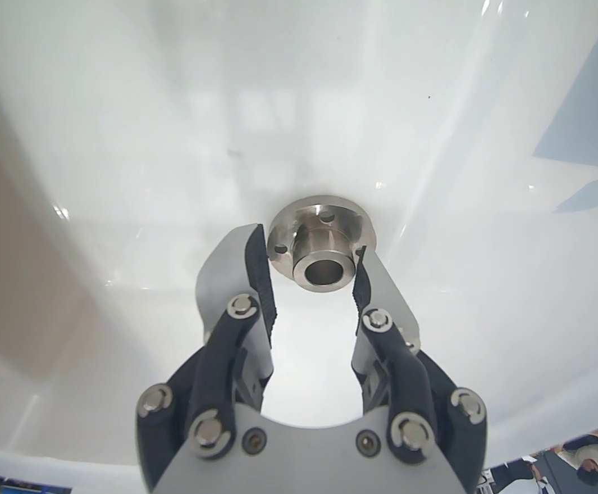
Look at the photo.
Note to self: check how much farther pixel column 583, row 202 is from the camera than pixel column 438, row 28.
A: 0.030 m B: 0.058 m
-> B
distance from camera to pixel column 482, row 57?
A: 0.087 m B: 0.239 m C: 0.053 m D: 0.144 m
-> A
Depth estimate for pixel column 302, row 478, please.
A: 0.030 m B: 0.085 m C: 0.051 m
-> C
Determine whether pixel column 247, row 158 is located at a distance greater than 0.071 m from the camera.
A: No B: Yes
-> B
How far from the camera would you say pixel column 90, row 438 is?
A: 0.230 m B: 0.113 m
-> B
